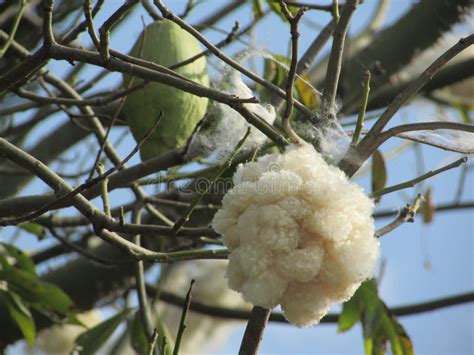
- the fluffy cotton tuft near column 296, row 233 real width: 0.4 ft.
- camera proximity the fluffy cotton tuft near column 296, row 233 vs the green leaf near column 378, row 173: The fluffy cotton tuft.
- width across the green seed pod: 0.3 ft.
